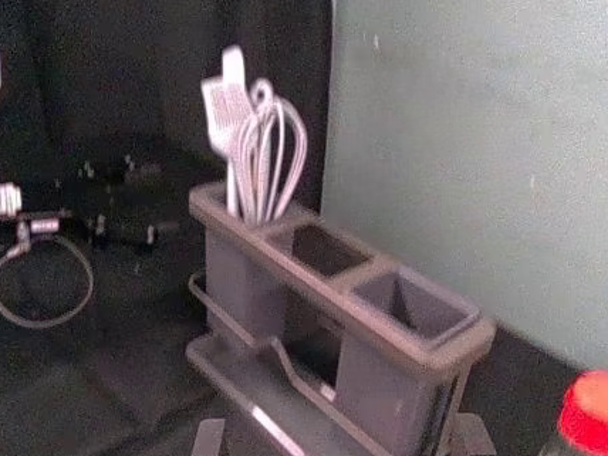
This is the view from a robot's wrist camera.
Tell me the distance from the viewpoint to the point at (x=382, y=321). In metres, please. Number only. 0.302
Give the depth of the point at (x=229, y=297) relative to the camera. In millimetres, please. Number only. 429
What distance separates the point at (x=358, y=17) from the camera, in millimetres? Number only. 958
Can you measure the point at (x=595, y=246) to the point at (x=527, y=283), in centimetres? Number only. 12.7
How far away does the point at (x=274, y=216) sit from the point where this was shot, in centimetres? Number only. 39.8
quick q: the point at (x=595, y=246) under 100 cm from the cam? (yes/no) yes
